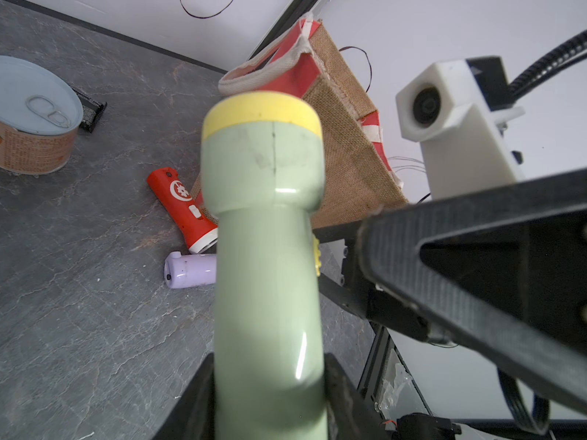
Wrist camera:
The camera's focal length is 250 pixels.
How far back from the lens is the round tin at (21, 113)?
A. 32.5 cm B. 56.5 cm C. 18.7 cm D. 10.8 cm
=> C. 18.7 cm
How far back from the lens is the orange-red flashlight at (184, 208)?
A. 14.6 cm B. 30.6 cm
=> B. 30.6 cm
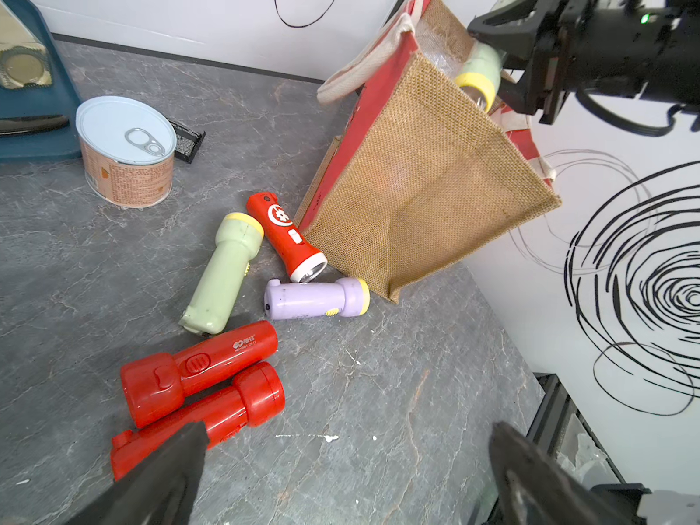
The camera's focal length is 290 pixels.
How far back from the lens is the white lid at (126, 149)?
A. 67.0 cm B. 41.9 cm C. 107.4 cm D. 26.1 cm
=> D. 26.1 cm
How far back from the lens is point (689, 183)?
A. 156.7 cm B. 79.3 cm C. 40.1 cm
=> C. 40.1 cm
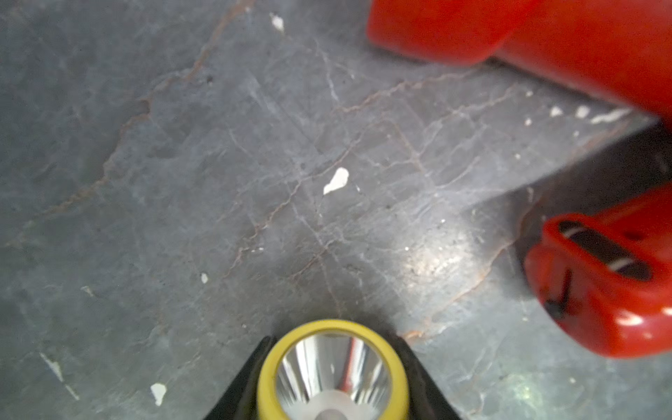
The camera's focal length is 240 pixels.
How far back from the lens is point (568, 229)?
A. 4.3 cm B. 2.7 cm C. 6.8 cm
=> C. 6.8 cm
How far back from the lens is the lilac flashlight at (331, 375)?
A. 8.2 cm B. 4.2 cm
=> A. 8.2 cm
